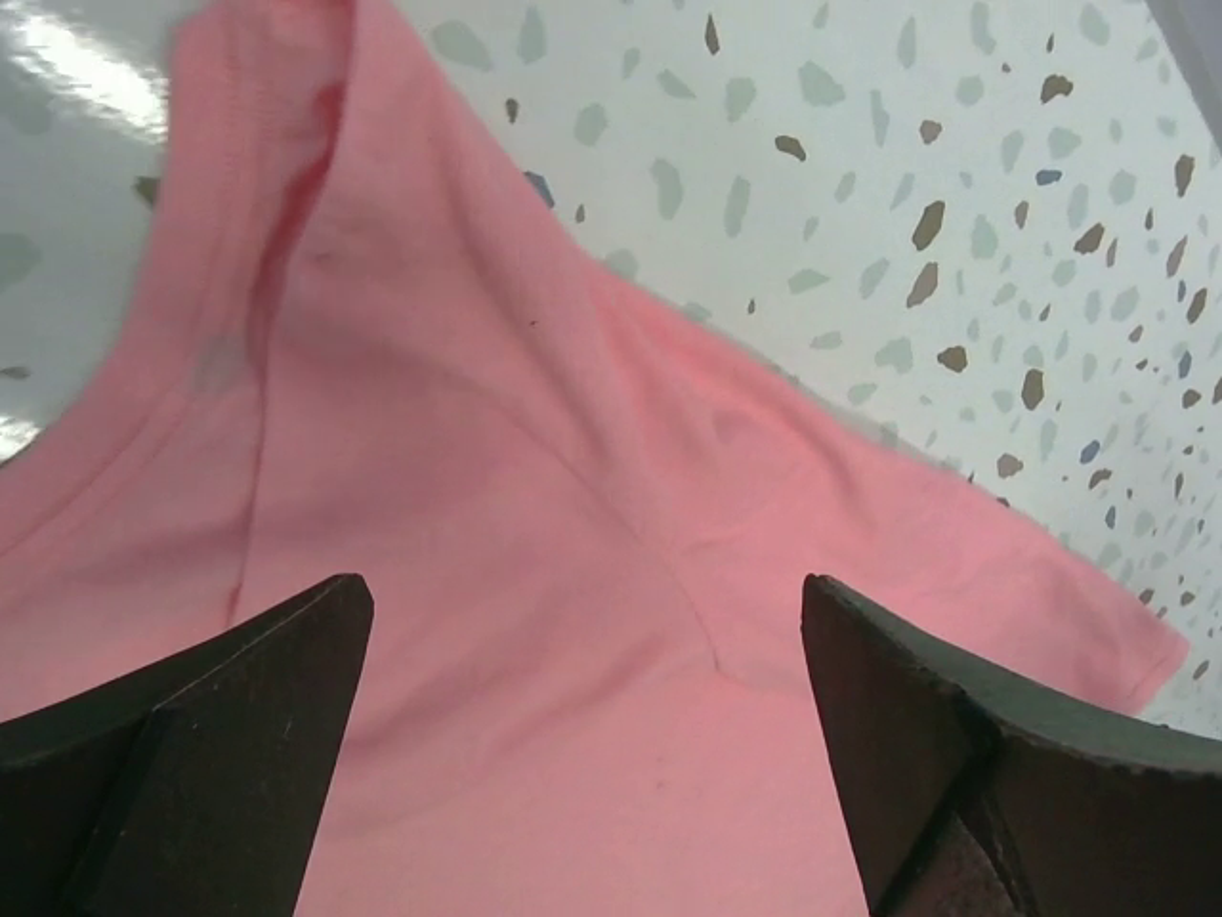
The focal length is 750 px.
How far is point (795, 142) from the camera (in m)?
0.249
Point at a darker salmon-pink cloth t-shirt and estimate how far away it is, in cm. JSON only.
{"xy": [375, 373], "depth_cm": 21.0}
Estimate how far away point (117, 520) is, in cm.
19.1
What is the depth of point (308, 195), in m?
0.188
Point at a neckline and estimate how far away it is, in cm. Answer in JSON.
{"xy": [83, 459], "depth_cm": 18.3}
